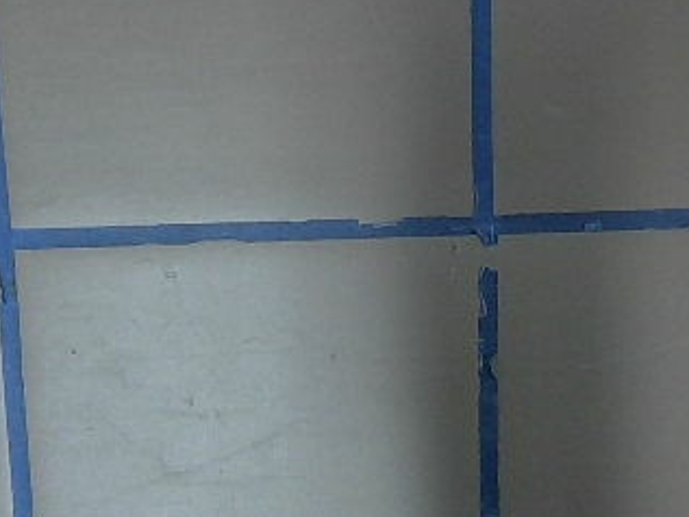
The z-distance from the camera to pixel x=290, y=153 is 19.5 in.
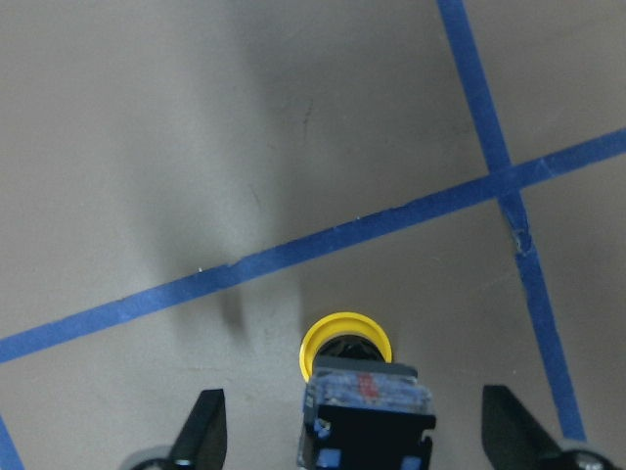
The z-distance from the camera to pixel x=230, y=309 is 7.6 in.
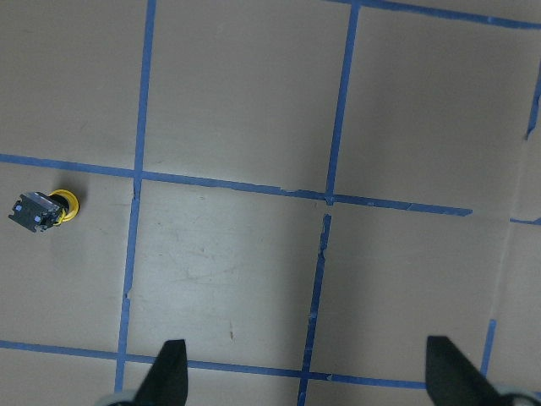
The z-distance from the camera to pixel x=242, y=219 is 19.4 in.
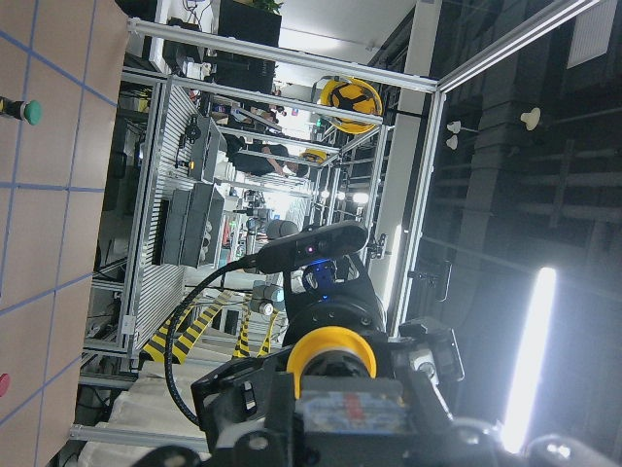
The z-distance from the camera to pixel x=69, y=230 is 42.6 in.
